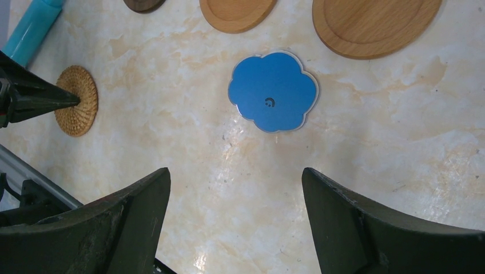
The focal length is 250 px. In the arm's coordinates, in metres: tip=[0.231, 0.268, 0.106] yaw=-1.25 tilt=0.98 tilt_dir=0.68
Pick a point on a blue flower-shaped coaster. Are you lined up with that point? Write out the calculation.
Blue flower-shaped coaster: at (273, 88)
Going straight down, the gripper lands at: (283, 163)
Gap right in the image ≈ -0.008 m
Gap up in the image ≈ 0.070 m
Image right, in the arm's axes = (cos(yaw), sin(yaw)) = (cos(-1.25), sin(-1.25)) = (0.315, -0.949)
Image up, in the arm's axes = (-sin(yaw), cos(yaw)) = (0.949, 0.315)
Move = gap right × image right + gap up × image up = -0.008 × (0.315, -0.949) + 0.070 × (0.949, 0.315) = (0.064, 0.030) m
Goal = tip + move = (0.231, 0.268) + (0.064, 0.030) = (0.295, 0.298) m
Distance to move = √(0.064² + 0.030²) = 0.071 m
Lined up (within 0.02 m)? 0.071 ≥ 0.02, so no
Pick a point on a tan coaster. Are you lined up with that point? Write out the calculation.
Tan coaster: at (233, 15)
Going straight down, the gripper lands at: (283, 163)
Gap right in the image ≈ -0.048 m
Gap up in the image ≈ 0.145 m
Image right, in the arm's axes = (cos(yaw), sin(yaw)) = (cos(-1.25), sin(-1.25)) = (0.315, -0.949)
Image up, in the arm's axes = (-sin(yaw), cos(yaw)) = (0.949, 0.315)
Move = gap right × image right + gap up × image up = -0.048 × (0.315, -0.949) + 0.145 × (0.949, 0.315) = (0.122, 0.091) m
Goal = tip + move = (0.231, 0.268) + (0.122, 0.091) = (0.353, 0.359) m
Distance to move = √(0.122² + 0.091²) = 0.152 m
Lined up (within 0.02 m)? 0.152 ≥ 0.02, so no
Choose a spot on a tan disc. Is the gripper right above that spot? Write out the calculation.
Tan disc: at (366, 28)
Going straight down, the gripper lands at: (283, 163)
Gap right in the image ≈ 0.071 m
Gap up in the image ≈ 0.108 m
Image right, in the arm's axes = (cos(yaw), sin(yaw)) = (cos(-1.25), sin(-1.25)) = (0.315, -0.949)
Image up, in the arm's axes = (-sin(yaw), cos(yaw)) = (0.949, 0.315)
Move = gap right × image right + gap up × image up = 0.071 × (0.315, -0.949) + 0.108 × (0.949, 0.315) = (0.125, -0.033) m
Goal = tip + move = (0.231, 0.268) + (0.125, -0.033) = (0.356, 0.235) m
Distance to move = √(0.125² + (-0.033)²) = 0.129 m
Lined up (within 0.02 m)? 0.129 ≥ 0.02, so no
